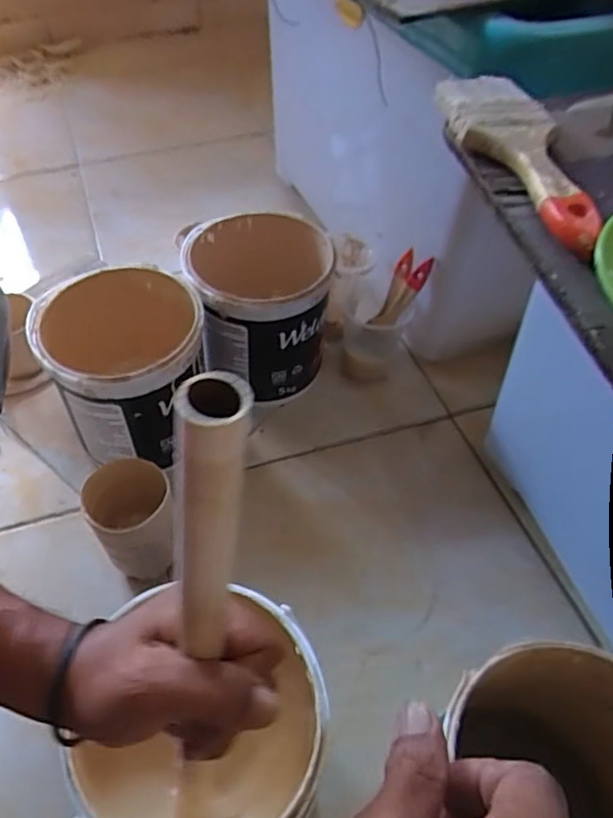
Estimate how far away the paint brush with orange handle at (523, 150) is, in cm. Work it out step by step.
Edges: (438, 84), (599, 233)
True span ≈ 14.1 cm
Span in pixels = √((599 - 438)² + (233 - 84)²) = 219 px
Focal length ≈ 600 px
Distance from the camera = focal length × true span / span in pixels = 600 × 14.1 / 219 = 38.6 cm
